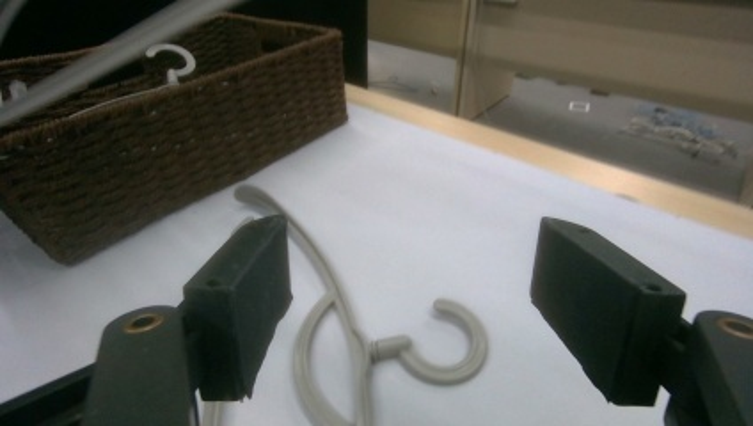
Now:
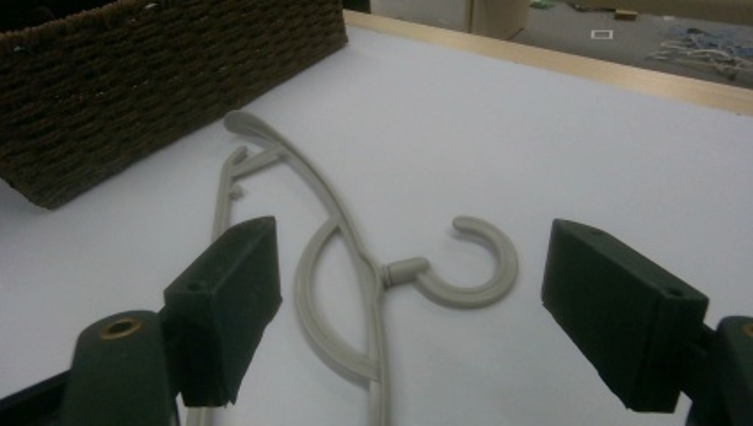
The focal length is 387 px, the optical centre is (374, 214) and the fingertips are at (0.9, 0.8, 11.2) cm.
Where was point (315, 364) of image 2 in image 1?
out of view
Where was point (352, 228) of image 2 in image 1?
[346, 303]
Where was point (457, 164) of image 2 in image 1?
[439, 248]
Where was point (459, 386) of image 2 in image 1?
out of view
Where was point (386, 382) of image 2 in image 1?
out of view
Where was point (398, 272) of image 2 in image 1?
[384, 348]
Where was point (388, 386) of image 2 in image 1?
out of view
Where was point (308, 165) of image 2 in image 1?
[307, 239]
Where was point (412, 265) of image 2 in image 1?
[397, 342]
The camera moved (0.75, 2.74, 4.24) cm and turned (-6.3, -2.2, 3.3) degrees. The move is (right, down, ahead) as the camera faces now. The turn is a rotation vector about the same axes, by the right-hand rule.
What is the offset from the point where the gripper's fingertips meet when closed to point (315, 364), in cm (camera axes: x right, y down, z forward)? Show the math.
Match in image 1: out of view, so can't triangulate
Depth by eye: about 20.2 cm
Right of the camera = (x - centre x) * depth / focal length = (315 - 374) * 20.2 / 387 = -3.1 cm
Down from the camera = (y - centre y) * depth / focal length = (364 - 214) * 20.2 / 387 = 7.8 cm
Offset = (right, down, depth) - fingertips = (-3.1, 7.8, 20.2) - (0.9, 0.8, 11.2) = (-4.0, 7.0, 9.0) cm
Between the fingers? no
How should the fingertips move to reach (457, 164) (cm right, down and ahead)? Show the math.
Match in image 1: (439, 248)
Lens distortion: small
Corrected for the turn = (439, 248) rotated by (6.3, 2.2, -3.3) degrees = (455, 201)
Shift in y = 201 - 164 = 37 px
Pixels from centre = 201 - 214 = -13 px
Depth = (focal length * move down - pixels from centre * move ahead) / shift = (387 * 2.74 - (-13) * 4.24) / 37 = (1060.38 - (-55.12)) / 37 = 1115.5 / 37 = 30.1 cm
Right of the camera = (x - centre x) * depth / focal length = (457 - 374) * 30.1 / 387 = 6.5 cm
Down from the camera = (y - centre y) * depth / focal length = (164 - 214) * 30.1 / 387 = -3.9 cm
Offset = (right, down, depth) - fingertips = (6.5, -3.9, 30.1) - (0.9, 0.8, 11.2) = (5.6, -4.7, 18.9) cm
Between the fingers? no
